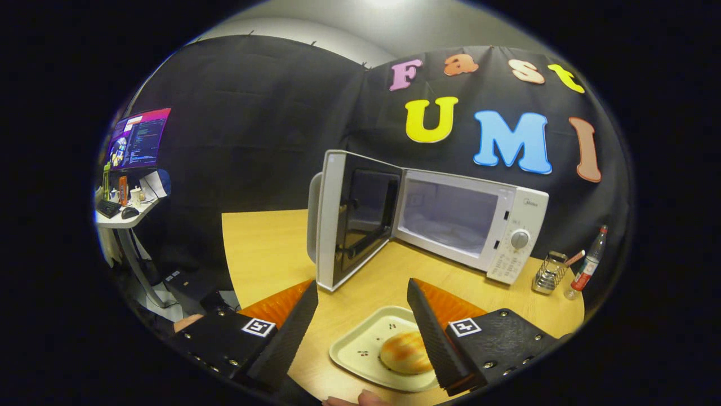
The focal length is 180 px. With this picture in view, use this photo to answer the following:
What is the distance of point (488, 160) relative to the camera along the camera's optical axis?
1.930 ft

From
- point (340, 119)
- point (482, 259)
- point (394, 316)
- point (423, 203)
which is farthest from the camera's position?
point (340, 119)

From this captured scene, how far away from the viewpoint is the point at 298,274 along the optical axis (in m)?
0.297

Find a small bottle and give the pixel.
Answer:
(587, 265)

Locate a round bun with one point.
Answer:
(406, 352)

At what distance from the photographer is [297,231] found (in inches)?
19.29

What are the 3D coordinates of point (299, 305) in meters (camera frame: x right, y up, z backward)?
(-0.041, -0.068, -0.095)

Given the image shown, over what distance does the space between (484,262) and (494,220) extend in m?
0.117

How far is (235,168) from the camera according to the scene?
74.2 centimetres

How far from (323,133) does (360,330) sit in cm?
114.3

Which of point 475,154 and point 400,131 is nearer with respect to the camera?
point 475,154

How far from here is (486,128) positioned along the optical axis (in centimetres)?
56.8

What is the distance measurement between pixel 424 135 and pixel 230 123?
0.981m

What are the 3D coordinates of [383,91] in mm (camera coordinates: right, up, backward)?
(119, 909, -985)

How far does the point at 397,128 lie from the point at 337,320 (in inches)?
39.65

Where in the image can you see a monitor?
(138,138)

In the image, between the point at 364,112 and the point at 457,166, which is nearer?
the point at 457,166

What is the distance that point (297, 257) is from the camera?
353 millimetres

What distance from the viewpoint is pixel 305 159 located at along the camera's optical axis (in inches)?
39.73

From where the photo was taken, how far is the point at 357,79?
3.437 feet

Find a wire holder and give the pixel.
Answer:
(549,274)

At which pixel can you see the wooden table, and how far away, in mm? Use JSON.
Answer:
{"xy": [265, 254], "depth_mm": 337}

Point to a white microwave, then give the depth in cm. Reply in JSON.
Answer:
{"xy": [467, 225], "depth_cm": 40.2}
